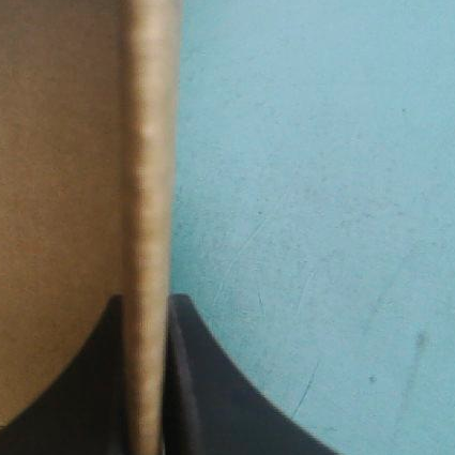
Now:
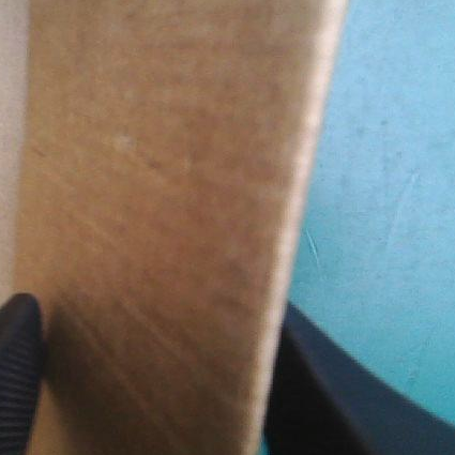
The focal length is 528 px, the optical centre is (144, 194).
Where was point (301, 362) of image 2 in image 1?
on the gripper
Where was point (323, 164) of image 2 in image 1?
[270, 260]
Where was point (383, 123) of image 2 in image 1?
[299, 245]
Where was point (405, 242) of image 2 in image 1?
[307, 305]
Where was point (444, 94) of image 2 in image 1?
[327, 236]
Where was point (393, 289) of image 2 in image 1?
[301, 330]
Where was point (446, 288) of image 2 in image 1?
[328, 333]
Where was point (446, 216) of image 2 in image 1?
[328, 295]
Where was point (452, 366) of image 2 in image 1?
[330, 379]
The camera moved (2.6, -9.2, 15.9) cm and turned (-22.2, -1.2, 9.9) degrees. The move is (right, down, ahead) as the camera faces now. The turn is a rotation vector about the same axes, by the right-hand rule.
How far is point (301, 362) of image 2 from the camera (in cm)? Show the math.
Match in image 1: it moves with the camera, so can't triangulate
Depth: about 9.2 cm
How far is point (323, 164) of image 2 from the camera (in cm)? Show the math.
Match in image 1: (270, 260)
Lens distortion: small
Corrected for the turn = (270, 260) rotated by (22.2, 1.2, -9.9) degrees = (278, 27)
Shift in y = 27 - 164 = -137 px
Pixels from centre = 27 - 194 = -167 px
Depth = (focal length * move down - pixels from centre * move ahead) / shift = (528 * (-9.2) - (-167) * 15.9) / (-137) = (-4857.6 - (-2655.3)) / (-137) = -2202.3 / (-137) = 16.1 cm
